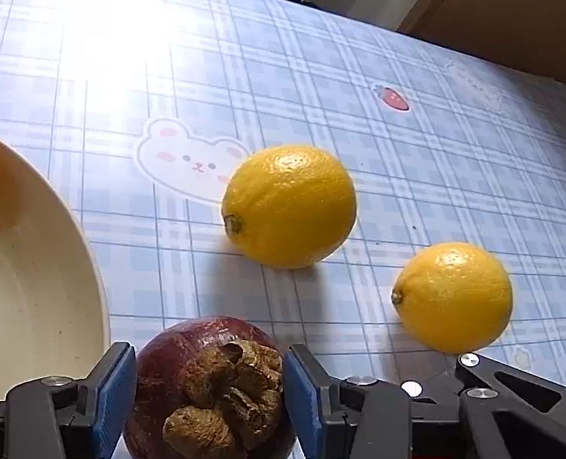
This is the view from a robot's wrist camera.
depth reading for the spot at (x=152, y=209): 0.250 m.
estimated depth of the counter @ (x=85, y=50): 0.289 m.
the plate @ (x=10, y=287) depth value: 0.194 m.
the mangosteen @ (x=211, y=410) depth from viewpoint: 0.139 m.
